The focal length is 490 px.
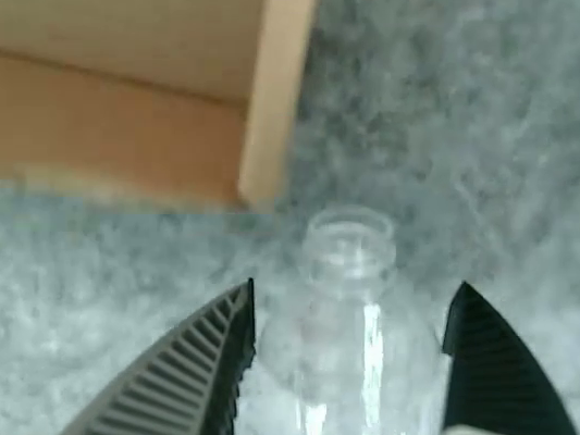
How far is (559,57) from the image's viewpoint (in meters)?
0.107

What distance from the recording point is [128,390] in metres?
0.084

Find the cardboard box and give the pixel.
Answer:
(278,91)

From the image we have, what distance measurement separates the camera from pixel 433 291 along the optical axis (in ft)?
0.440

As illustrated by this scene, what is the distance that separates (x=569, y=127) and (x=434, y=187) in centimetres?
3.3

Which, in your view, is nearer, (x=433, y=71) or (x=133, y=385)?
(x=133, y=385)

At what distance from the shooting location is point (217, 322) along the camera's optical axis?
0.103 m

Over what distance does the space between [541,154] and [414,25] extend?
44 millimetres

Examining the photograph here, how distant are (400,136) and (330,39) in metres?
0.028

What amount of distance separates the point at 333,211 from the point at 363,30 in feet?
0.142

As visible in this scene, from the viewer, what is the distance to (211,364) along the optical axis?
0.306 feet

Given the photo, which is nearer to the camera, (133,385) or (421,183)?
(133,385)

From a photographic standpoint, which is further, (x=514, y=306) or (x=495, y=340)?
(x=514, y=306)

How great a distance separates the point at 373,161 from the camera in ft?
0.396

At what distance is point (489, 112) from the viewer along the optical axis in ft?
0.375

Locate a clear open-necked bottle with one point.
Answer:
(344, 256)

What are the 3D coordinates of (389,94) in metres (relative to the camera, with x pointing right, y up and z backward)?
(0.023, 0.029, -0.114)

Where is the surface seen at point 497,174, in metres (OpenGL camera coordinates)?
(0.051, 0.011, -0.120)

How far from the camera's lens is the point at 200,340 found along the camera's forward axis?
3.85 inches
